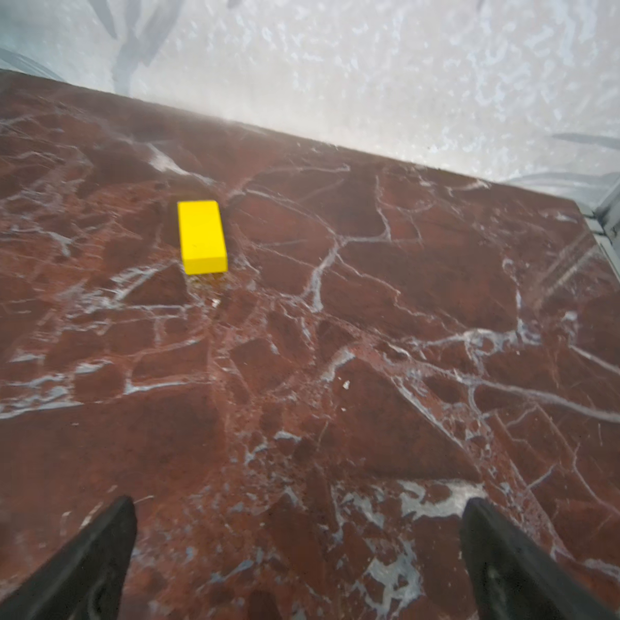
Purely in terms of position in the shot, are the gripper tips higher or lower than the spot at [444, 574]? Higher
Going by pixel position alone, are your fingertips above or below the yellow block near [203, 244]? Below
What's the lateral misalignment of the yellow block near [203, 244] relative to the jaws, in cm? Left 7.0 centimeters
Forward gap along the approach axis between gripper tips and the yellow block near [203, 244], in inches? 7.2 inches
